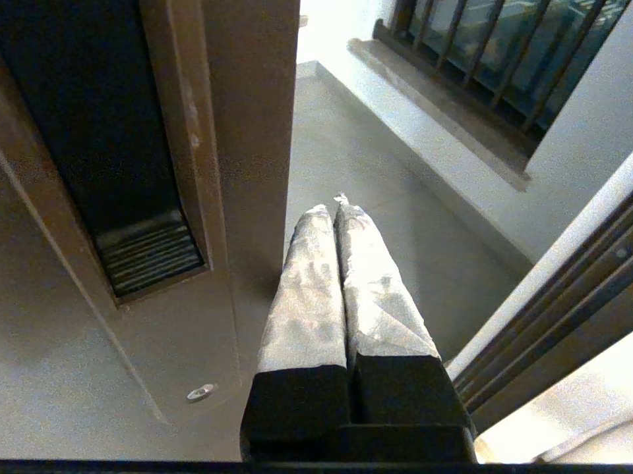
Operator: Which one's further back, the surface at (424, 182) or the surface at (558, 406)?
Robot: the surface at (424, 182)
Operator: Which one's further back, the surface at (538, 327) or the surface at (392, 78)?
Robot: the surface at (392, 78)
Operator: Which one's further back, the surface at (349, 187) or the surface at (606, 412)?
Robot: the surface at (349, 187)
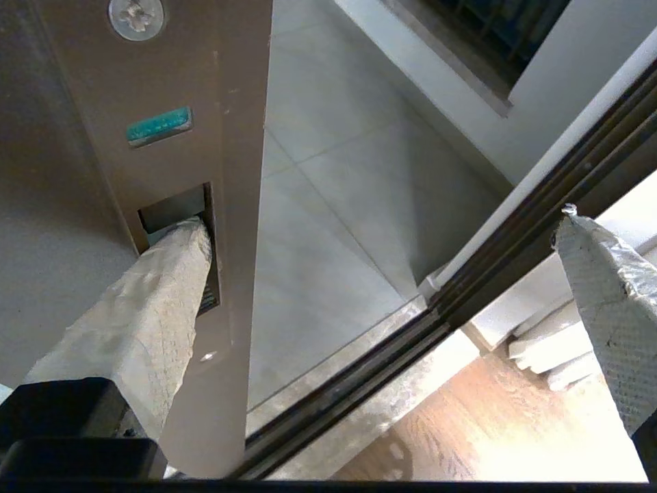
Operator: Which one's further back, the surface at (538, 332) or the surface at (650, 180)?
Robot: the surface at (538, 332)
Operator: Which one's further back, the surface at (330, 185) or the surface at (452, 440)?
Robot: the surface at (330, 185)
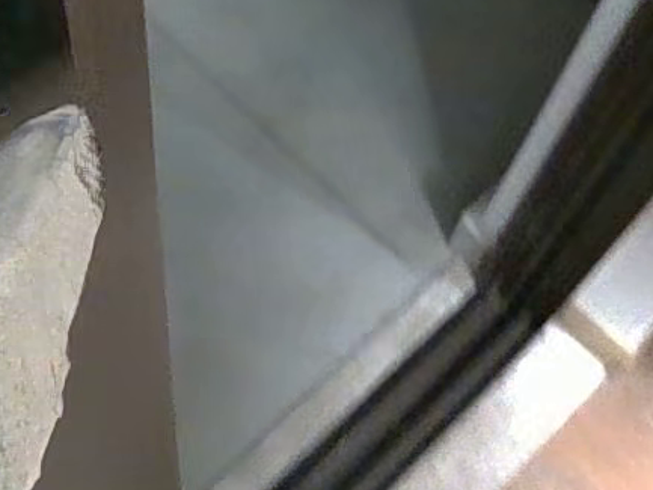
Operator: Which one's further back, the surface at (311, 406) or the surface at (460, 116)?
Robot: the surface at (460, 116)
